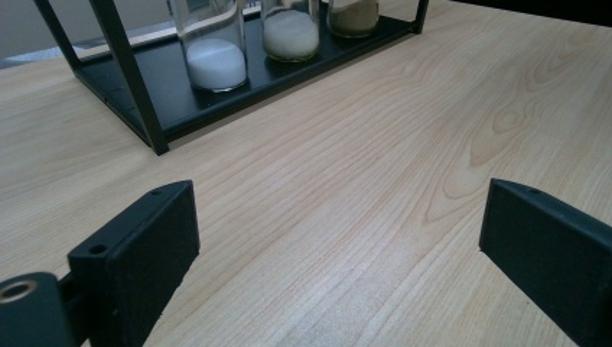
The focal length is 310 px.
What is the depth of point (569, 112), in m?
0.284
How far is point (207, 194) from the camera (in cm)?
20.5
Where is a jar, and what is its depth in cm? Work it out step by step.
Pixel: (210, 20)
Edge pixels: (182, 47), (244, 42)
Size in pixels = sqrt((244 - 182)^2 + (47 - 42)^2) = 62 px
True size ≈ 5.3 cm
Depth = focal length * true size / size in pixels = 310 * 5.3 / 62 = 26.5 cm
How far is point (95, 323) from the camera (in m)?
0.061
